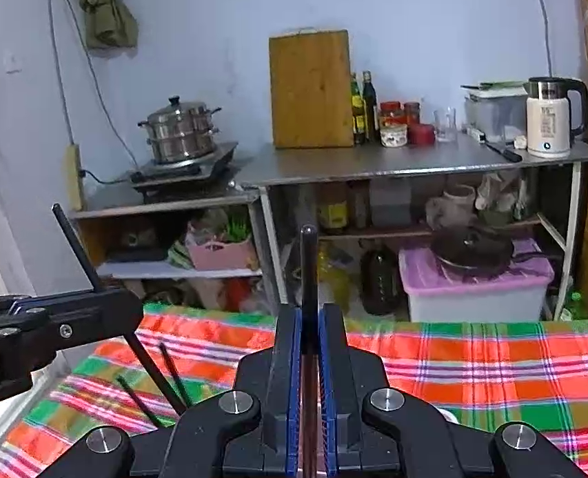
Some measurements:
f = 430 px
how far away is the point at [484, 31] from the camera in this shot 4.4 ft
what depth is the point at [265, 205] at 4.3 ft
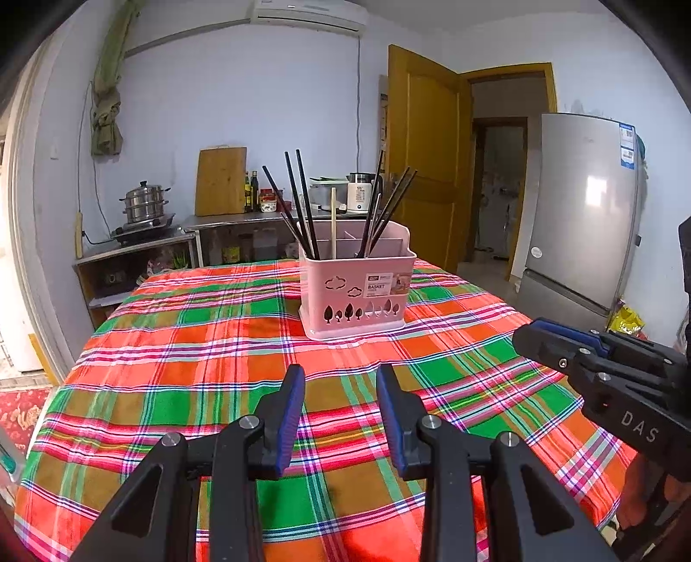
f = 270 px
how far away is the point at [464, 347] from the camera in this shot 1.1 ft
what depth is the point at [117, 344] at 0.9 ft
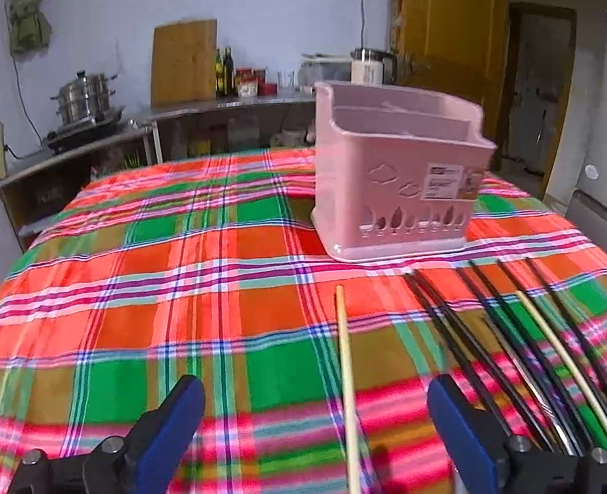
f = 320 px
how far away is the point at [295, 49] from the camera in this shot 4.8 ft
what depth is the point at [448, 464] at 0.4 ft
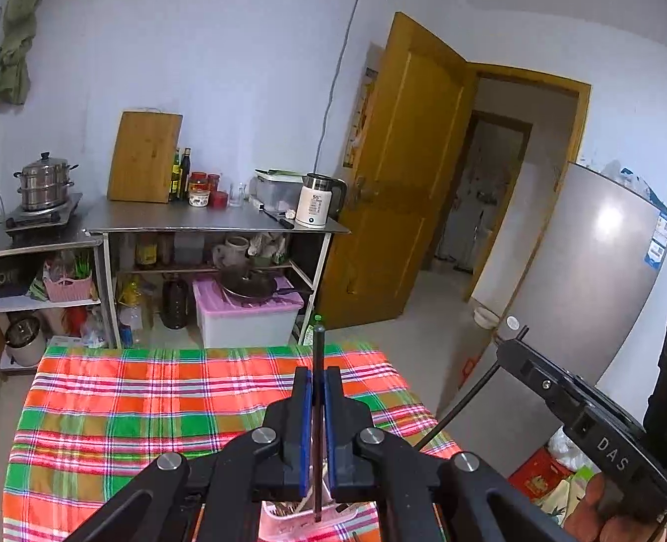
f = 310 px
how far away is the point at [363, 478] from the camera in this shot 0.2 ft
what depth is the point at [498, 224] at 8.9 ft
